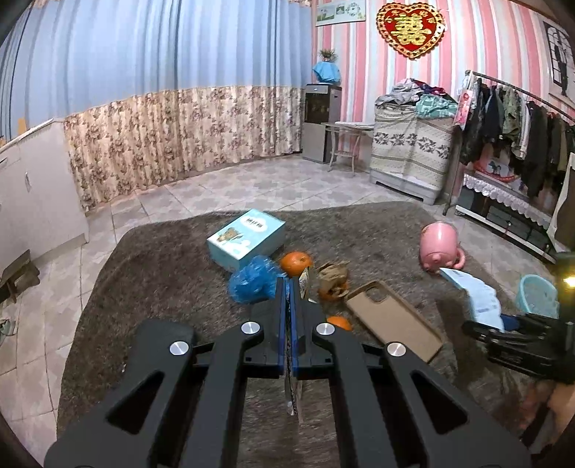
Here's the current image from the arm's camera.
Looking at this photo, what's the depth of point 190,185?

2.06 m

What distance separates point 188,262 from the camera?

0.35 m

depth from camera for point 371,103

2.25 m

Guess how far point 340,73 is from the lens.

2.32 m

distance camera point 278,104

2.49 m

